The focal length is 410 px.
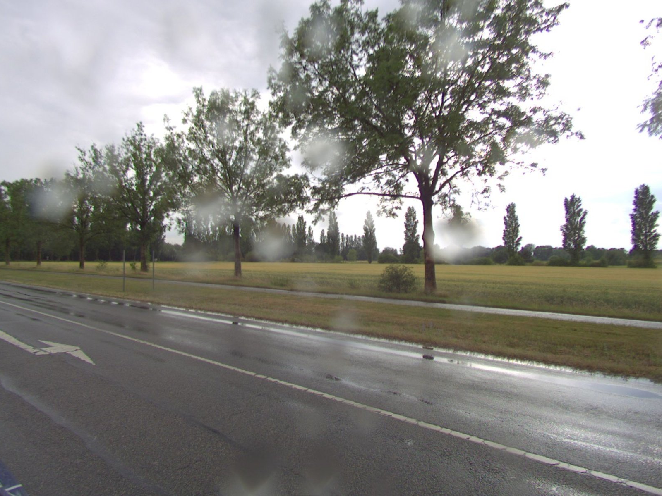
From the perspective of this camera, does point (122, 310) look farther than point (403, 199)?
No

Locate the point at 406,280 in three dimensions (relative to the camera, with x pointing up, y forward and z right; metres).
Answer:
(-1.50, 19.63, 3.51)

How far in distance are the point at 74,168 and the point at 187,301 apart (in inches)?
1506

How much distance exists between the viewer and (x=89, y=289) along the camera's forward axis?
21.1 metres

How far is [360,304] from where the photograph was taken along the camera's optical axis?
14.2 meters

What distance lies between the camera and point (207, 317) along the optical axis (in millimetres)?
10663

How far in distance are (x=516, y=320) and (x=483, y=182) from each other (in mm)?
11384

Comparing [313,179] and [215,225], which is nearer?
[313,179]

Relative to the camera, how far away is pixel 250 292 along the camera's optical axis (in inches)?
820

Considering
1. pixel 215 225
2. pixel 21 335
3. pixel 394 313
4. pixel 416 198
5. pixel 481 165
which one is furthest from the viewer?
pixel 215 225

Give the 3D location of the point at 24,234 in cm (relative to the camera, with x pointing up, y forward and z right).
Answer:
(166, 4940, -3821)

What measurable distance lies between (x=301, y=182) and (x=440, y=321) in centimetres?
1194

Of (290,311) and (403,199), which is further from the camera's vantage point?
(403,199)

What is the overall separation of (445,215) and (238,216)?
12.8m

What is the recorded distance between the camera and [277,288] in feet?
74.1

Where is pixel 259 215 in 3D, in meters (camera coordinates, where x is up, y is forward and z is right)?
(2.24, 29.02, -5.09)

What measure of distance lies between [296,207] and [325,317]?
8.67 m

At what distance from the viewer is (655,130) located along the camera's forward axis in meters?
14.1

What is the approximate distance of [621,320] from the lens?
39.6 ft

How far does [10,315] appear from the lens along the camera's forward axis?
10079 mm

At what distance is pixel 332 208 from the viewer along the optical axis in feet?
68.4

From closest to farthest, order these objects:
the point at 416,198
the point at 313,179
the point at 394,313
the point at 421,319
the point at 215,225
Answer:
the point at 421,319
the point at 394,313
the point at 313,179
the point at 416,198
the point at 215,225

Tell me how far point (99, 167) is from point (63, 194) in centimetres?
1018
